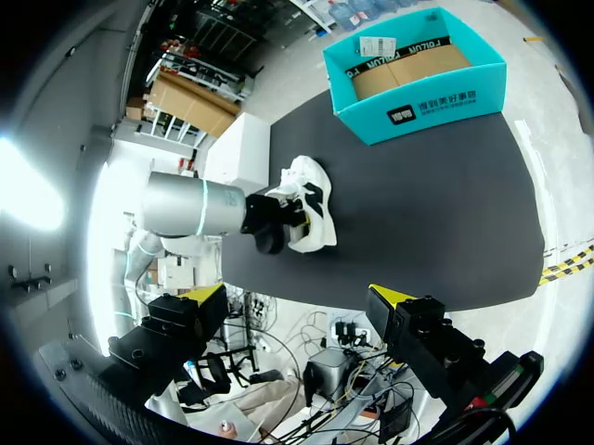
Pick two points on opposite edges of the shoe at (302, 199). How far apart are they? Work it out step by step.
True size ≈ 22.5 cm
Edge pixels: (289, 169), (324, 246)
Size in the image = sqrt((324 - 289)^2 + (246 - 169)^2) = 85 px
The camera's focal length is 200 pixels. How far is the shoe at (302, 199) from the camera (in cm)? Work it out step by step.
Depth = focal length * true size / size in the image = 200 * 22.5 / 85 = 52.9 cm
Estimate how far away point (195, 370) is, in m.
1.272
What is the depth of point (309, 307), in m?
1.463
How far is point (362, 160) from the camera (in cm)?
47.5
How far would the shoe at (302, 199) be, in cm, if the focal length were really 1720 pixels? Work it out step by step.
Depth = focal length * true size / size in the image = 1720 * 22.5 / 85 = 455.3 cm
